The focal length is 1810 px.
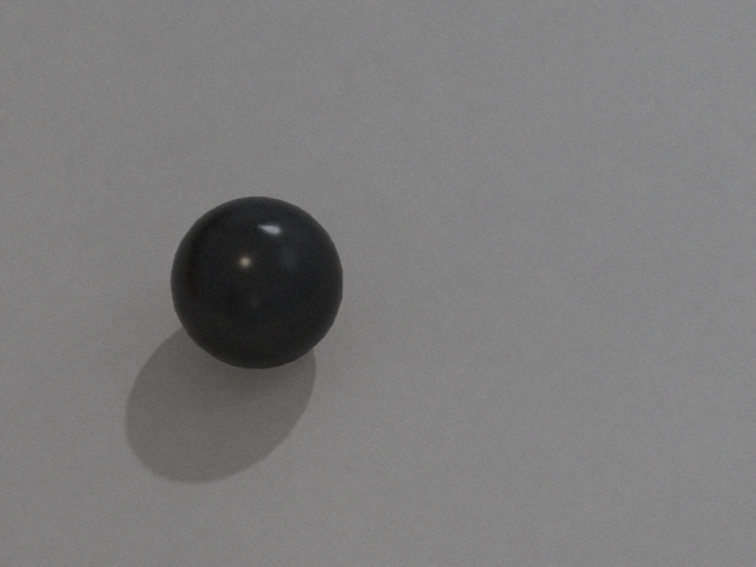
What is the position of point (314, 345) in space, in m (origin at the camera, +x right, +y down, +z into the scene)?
(-0.015, 0.014, 0.413)

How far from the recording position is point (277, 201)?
1.350 feet

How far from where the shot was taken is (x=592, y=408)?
0.419 meters

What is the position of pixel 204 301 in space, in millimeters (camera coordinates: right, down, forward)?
(-38, 4, 401)

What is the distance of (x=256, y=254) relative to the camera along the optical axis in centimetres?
39.8

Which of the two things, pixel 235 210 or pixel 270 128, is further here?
pixel 270 128

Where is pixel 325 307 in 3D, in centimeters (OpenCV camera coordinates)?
(-1.2, 0.5, 40.7)

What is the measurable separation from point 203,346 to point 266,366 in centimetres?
1.5

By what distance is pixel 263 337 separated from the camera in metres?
0.402

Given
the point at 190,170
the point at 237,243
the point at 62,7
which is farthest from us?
the point at 62,7

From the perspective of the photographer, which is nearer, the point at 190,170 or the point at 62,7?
the point at 190,170

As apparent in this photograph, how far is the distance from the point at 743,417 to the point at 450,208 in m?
0.093

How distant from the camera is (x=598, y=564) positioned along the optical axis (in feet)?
1.289

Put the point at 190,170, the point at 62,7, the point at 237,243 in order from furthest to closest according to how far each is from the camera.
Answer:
1. the point at 62,7
2. the point at 190,170
3. the point at 237,243

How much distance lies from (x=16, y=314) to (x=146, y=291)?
3.2cm

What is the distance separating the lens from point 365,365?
1.401ft

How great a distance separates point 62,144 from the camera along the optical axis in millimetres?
473

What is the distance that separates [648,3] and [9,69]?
0.585 feet

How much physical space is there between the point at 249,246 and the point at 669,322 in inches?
4.22

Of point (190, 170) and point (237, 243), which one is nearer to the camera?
point (237, 243)

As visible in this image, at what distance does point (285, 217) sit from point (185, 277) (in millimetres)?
26

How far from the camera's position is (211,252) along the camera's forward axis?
401 mm

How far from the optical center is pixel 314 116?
18.89 inches
